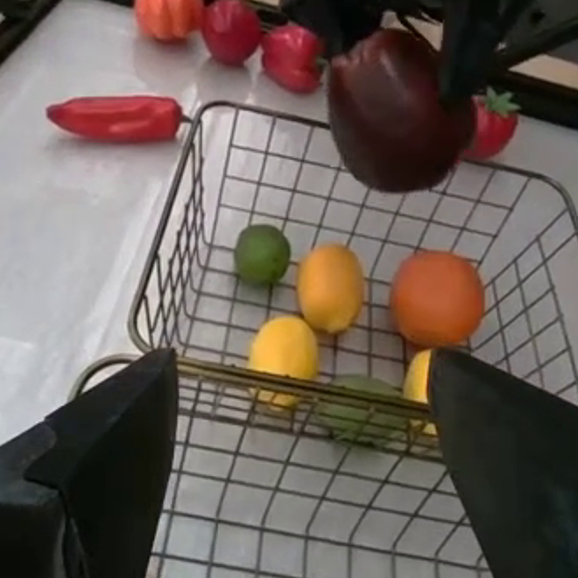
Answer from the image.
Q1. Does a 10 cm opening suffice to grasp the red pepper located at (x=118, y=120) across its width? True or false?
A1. true

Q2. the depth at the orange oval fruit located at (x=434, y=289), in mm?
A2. The camera is 423 mm from the orange oval fruit located at (x=434, y=289).

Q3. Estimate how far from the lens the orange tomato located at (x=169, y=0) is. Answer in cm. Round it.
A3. I'd estimate 64 cm.

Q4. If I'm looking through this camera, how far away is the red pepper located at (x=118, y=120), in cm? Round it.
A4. Roughly 53 cm from the viewpoint.

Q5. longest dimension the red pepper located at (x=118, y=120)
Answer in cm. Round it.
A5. around 12 cm

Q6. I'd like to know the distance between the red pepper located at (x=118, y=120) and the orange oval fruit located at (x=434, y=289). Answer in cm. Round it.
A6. About 32 cm apart.

